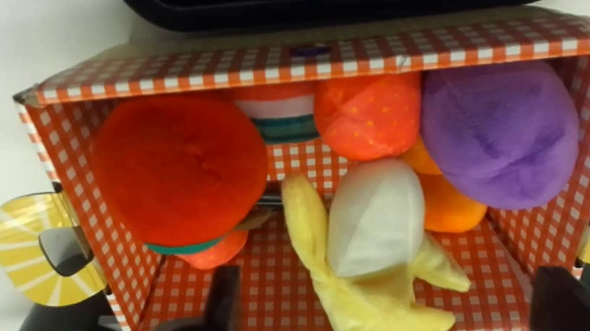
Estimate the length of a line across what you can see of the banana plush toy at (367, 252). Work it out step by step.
Real size ~ 5.9 cm
Edge pixels: (314, 289), (412, 222)
Size in the image = sqrt((412 - 314)**2 + (289 - 222)**2) = 119 px
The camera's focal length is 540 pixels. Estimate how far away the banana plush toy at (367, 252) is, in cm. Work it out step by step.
Distance from the camera = focal length * real size / size in the image = 540 * 5.9 / 119 = 26.8 cm
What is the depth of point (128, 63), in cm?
25.2
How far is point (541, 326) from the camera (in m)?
0.15
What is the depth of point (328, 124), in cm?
24.8
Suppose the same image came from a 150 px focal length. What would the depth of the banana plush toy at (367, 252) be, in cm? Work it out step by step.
Distance from the camera = focal length * real size / size in the image = 150 * 5.9 / 119 = 7.4 cm
